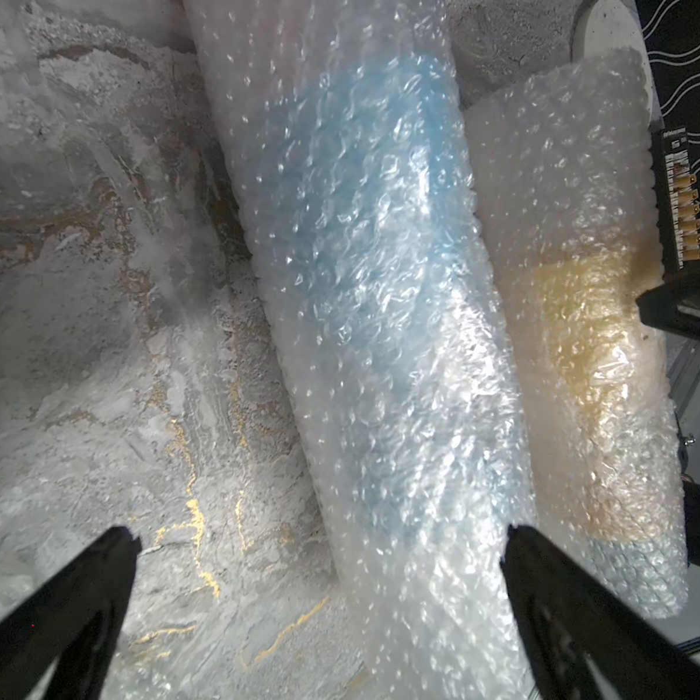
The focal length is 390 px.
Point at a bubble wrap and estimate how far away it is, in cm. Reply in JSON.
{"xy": [331, 83], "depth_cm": 12.9}
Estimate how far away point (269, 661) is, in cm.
19.5
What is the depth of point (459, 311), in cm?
14.2
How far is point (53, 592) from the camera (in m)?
0.073
